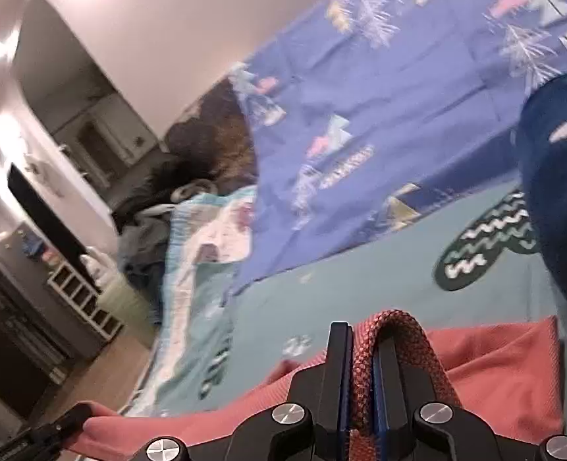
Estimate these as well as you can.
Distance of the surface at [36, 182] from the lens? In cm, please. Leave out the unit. 296.9
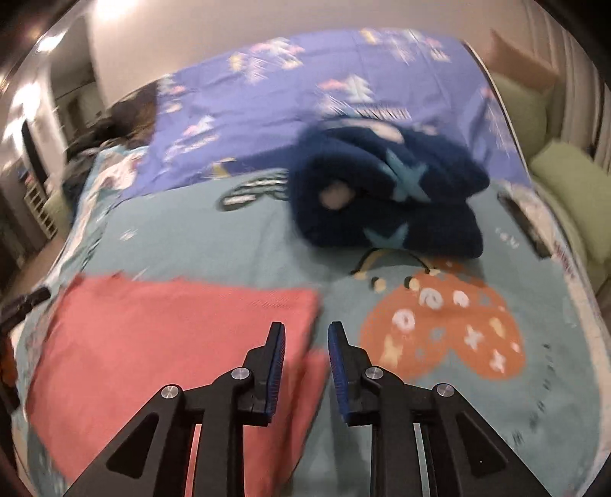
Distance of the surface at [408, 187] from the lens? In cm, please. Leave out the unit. 17.3
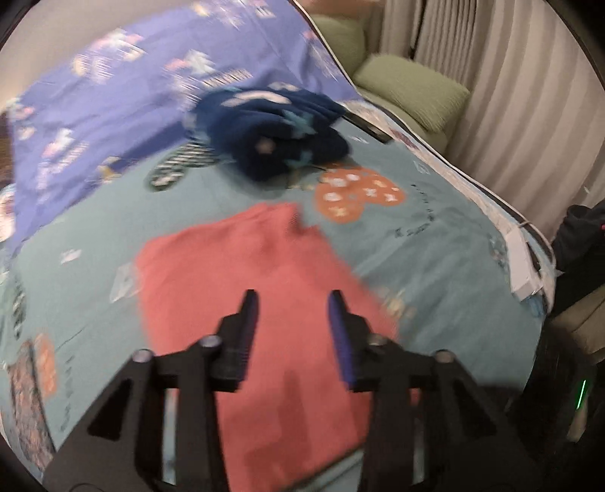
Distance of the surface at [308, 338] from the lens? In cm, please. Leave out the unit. 19.6
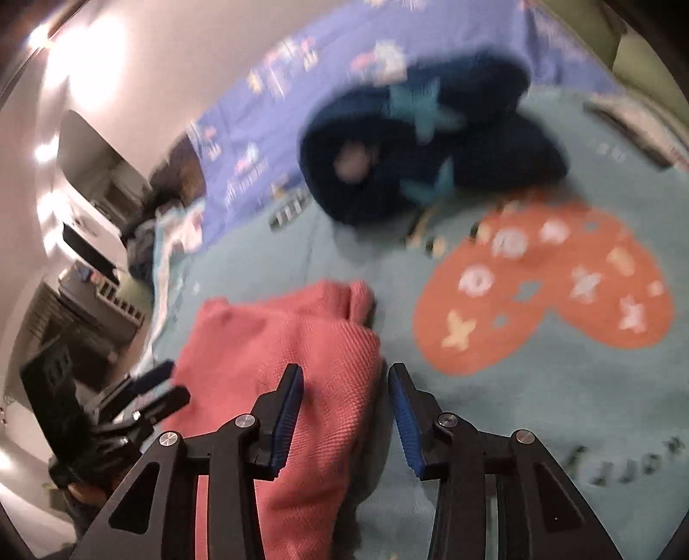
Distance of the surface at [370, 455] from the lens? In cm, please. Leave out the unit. 10.2
